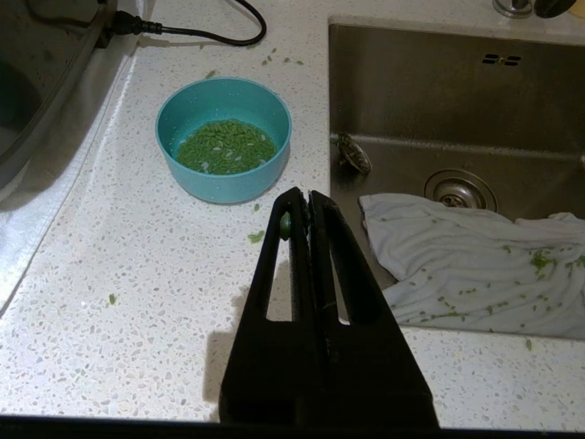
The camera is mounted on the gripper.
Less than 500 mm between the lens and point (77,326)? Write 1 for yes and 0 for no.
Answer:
1
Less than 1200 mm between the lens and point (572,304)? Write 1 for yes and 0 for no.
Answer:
1
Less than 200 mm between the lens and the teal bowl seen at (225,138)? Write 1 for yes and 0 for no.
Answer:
0
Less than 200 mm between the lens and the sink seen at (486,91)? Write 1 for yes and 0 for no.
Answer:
0
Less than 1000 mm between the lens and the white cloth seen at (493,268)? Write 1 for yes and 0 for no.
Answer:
1
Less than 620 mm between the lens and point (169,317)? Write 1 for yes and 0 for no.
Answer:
1
